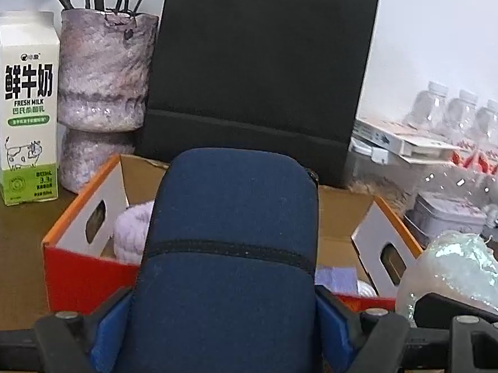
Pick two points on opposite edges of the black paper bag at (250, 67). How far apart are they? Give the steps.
True size: about 24.9 cm
Opposite edges: (155, 50), (361, 88)
Size in pixels = sqrt((361 - 155)^2 + (88 - 50)^2) = 209 px
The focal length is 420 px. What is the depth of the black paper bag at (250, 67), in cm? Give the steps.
Depth = focal length * true size / size in pixels = 420 * 24.9 / 209 = 50.0 cm
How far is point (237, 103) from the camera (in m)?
0.494
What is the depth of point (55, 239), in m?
0.299
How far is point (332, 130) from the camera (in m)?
0.497
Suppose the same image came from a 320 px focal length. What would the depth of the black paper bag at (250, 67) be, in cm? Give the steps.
Depth = focal length * true size / size in pixels = 320 * 24.9 / 209 = 38.1 cm
